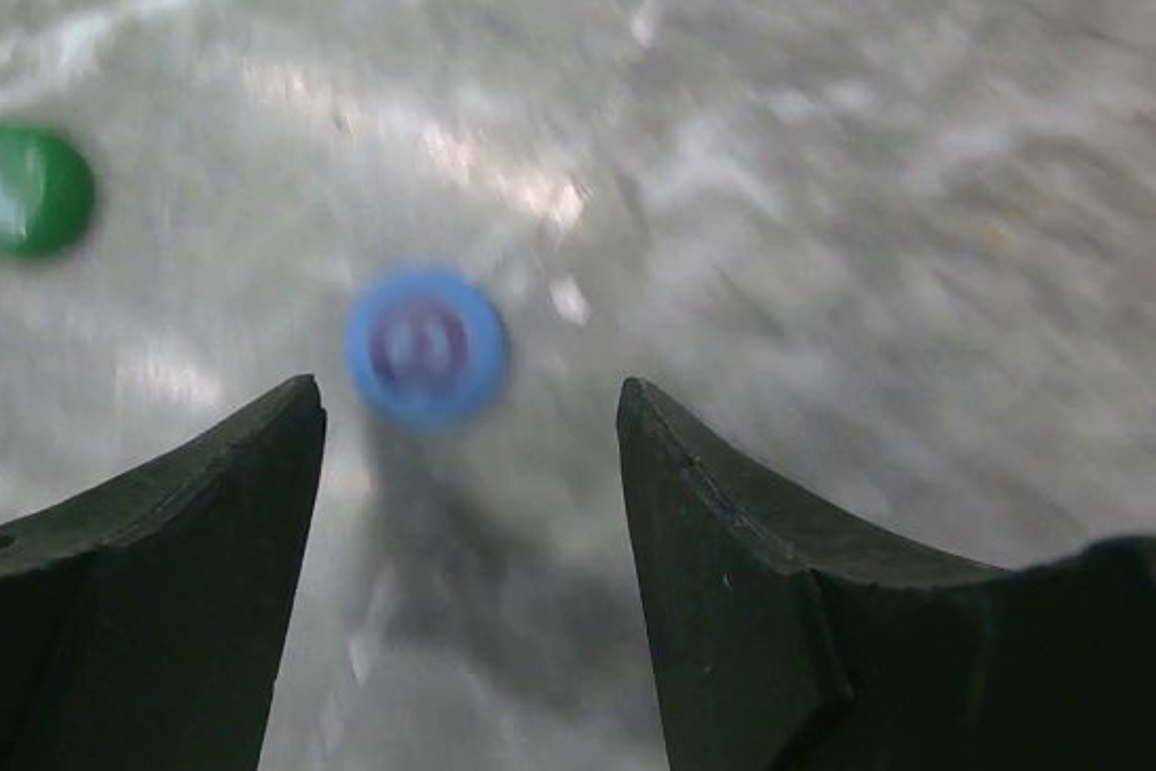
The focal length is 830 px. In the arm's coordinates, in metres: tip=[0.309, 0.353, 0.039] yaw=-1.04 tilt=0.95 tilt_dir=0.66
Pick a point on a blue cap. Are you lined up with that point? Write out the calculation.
Blue cap: at (425, 343)
Where the gripper would land, going straight down: (479, 396)
Gap right in the image ≈ -0.011 m
Gap up in the image ≈ 0.010 m
Image right, in the arm's axes = (cos(yaw), sin(yaw)) = (cos(-1.04), sin(-1.04)) = (0.506, -0.862)
Image up, in the arm's axes = (-sin(yaw), cos(yaw)) = (0.862, 0.506)
Move = gap right × image right + gap up × image up = -0.011 × (0.506, -0.862) + 0.010 × (0.862, 0.506) = (0.003, 0.015) m
Goal = tip + move = (0.309, 0.353) + (0.003, 0.015) = (0.312, 0.368) m
Length of the move = √(0.003² + 0.015²) = 0.015 m
Lined up (within 0.02 m)? 0.015 < 0.02, so yes
